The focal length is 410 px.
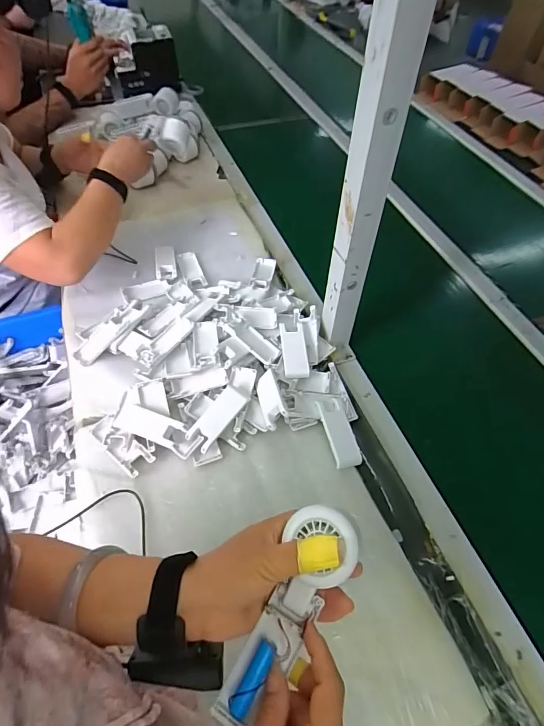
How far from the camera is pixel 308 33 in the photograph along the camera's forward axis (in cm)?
232.2

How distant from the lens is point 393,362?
849 mm

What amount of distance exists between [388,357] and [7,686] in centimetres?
76.3

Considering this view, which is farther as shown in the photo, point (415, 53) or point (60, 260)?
point (60, 260)

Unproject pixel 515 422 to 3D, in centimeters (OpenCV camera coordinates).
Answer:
(48.8, 12.0, 82.4)

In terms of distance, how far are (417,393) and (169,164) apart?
0.813 metres

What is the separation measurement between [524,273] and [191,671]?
50.33 inches

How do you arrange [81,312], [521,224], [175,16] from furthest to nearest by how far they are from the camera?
[175,16] > [521,224] > [81,312]

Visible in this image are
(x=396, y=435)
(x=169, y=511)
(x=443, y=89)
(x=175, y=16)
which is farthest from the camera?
(x=175, y=16)

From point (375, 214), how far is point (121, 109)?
3.065ft

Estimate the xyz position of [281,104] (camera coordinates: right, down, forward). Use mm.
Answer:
(32, -858, 1370)

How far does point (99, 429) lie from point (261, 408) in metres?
0.236

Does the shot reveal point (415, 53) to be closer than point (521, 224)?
Yes

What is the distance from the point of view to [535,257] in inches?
44.82

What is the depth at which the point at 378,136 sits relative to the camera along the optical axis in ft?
1.436

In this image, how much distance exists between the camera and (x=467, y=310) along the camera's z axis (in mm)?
824

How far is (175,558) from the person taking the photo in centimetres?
30.6

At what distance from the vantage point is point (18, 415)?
0.766m

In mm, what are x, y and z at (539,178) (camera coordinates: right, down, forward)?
(701, -484, 1081)

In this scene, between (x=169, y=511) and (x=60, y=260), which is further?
(x=60, y=260)

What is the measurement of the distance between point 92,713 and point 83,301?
64.6cm

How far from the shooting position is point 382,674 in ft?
1.423

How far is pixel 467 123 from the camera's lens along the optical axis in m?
1.239
